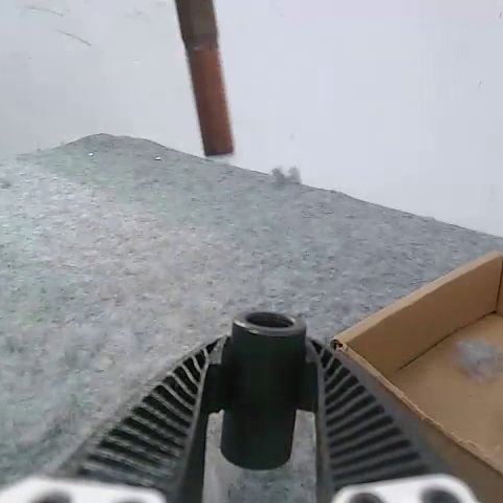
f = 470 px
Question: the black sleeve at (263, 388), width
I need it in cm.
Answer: 2.0 cm

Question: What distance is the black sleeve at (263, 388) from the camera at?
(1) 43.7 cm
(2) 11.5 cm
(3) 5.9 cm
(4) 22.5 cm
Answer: 2

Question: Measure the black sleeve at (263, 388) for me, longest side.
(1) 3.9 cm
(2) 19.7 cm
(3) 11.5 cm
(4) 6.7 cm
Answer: 1

